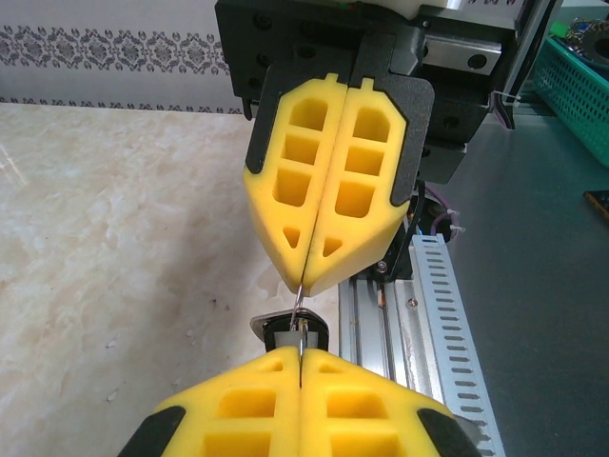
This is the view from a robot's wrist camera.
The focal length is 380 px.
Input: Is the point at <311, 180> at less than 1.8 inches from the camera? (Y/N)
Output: N
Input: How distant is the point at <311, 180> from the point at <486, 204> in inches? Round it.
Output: 18 inches
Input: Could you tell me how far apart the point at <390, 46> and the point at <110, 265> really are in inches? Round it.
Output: 16 inches
